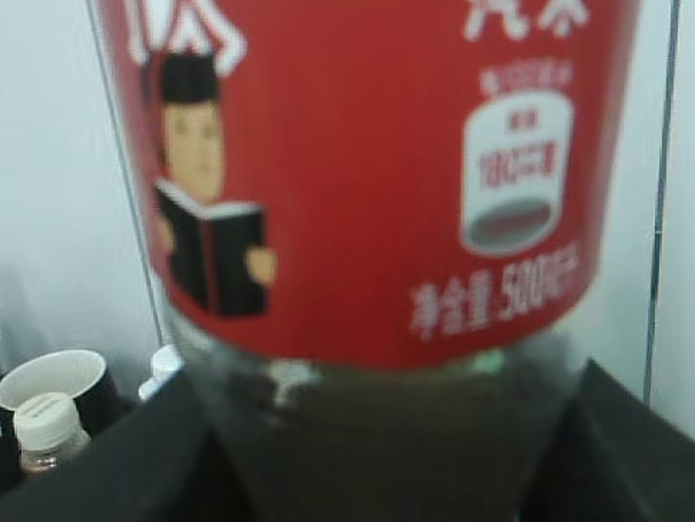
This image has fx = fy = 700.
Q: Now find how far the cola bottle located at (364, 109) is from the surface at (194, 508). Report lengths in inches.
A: 1.9
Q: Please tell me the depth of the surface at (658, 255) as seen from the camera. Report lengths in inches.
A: 16.6
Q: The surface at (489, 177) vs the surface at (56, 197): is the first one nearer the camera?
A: yes
